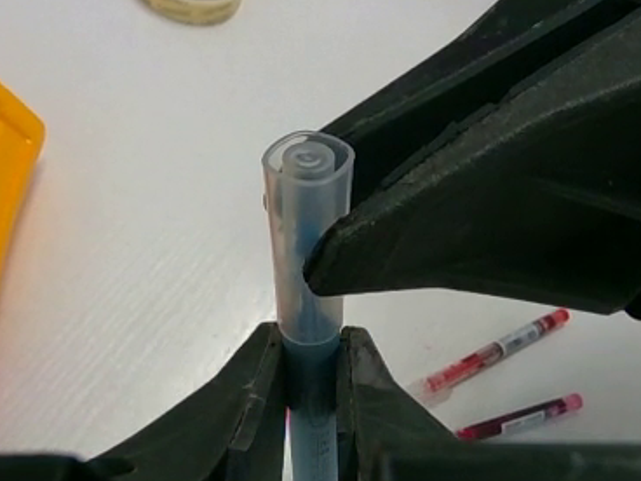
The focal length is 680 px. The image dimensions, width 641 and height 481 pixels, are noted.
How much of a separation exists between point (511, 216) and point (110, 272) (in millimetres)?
284

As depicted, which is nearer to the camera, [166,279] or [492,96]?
[492,96]

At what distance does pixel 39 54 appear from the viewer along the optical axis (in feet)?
1.397

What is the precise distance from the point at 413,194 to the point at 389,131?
0.044 ft

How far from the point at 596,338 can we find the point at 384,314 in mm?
140

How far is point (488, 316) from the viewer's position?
40.5 cm

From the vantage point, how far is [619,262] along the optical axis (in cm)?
13.6

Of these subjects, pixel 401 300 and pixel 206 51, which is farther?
pixel 206 51

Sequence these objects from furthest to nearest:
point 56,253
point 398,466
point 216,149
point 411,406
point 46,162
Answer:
point 216,149
point 46,162
point 56,253
point 411,406
point 398,466

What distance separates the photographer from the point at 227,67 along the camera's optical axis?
45.9 centimetres

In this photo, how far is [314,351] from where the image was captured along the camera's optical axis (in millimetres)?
125

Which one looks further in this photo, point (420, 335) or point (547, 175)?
point (420, 335)

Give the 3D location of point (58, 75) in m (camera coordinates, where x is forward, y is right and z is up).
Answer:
(0.421, -0.160, 0.100)

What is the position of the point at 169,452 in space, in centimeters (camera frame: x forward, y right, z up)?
(8.0, -1.8, -2.5)

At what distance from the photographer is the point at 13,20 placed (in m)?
0.435

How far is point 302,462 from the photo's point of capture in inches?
5.77

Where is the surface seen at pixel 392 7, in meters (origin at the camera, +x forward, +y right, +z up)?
(0.536, 0.057, 0.181)

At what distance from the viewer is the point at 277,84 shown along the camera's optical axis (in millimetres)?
462

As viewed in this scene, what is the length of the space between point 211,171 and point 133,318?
106 mm

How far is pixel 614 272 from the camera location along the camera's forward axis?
13.6cm

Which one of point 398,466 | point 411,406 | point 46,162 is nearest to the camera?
point 398,466

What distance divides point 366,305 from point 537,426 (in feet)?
0.385

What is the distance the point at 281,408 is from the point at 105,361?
227 mm
